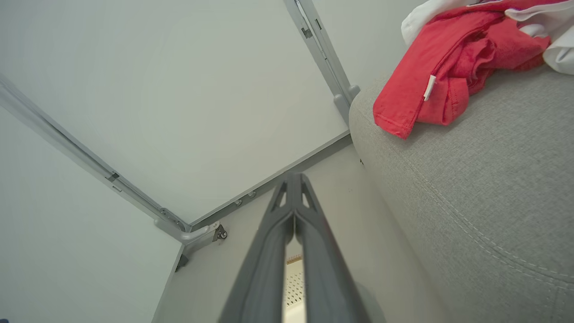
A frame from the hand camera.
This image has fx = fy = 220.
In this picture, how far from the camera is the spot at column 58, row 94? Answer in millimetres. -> 776 millimetres
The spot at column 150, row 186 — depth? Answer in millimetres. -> 1012 millimetres
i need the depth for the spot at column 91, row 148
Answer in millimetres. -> 896 millimetres
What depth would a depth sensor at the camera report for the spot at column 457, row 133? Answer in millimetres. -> 255 millimetres
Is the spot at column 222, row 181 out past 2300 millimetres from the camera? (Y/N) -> N
